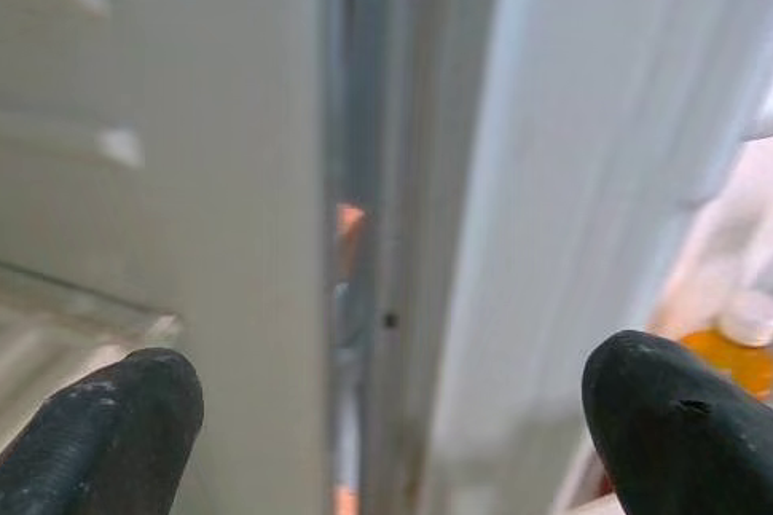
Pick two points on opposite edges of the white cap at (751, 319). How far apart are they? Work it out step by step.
Physical size: about 3.2 cm
Opposite edges: (740, 342), (764, 294)
Size in pixels = sqrt((764 - 740)^2 + (342 - 294)^2) = 54 px
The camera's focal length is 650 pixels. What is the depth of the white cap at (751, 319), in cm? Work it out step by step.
Depth = focal length * physical size / size in pixels = 650 * 3.2 / 54 = 38.5 cm
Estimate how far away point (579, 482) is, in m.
0.30
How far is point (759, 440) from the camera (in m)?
0.07
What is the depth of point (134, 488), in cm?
7.5
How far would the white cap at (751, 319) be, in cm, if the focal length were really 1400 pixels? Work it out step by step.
Depth = focal length * physical size / size in pixels = 1400 * 3.2 / 54 = 83.0 cm
